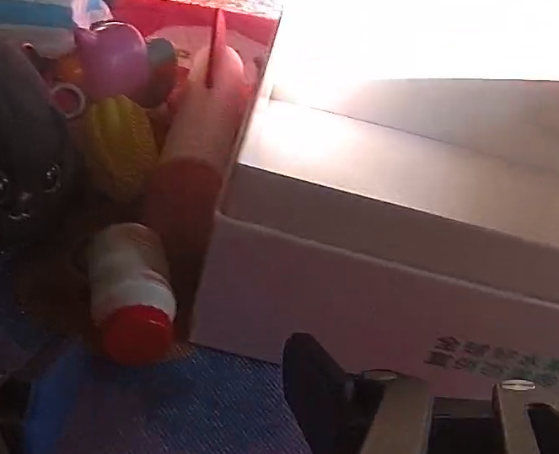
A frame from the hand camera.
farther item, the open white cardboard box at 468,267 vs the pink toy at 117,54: The pink toy
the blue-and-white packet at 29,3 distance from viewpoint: 0.310 m
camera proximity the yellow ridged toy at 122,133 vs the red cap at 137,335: The red cap
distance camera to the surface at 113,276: 0.185 m
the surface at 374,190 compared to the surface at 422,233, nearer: The surface at 422,233
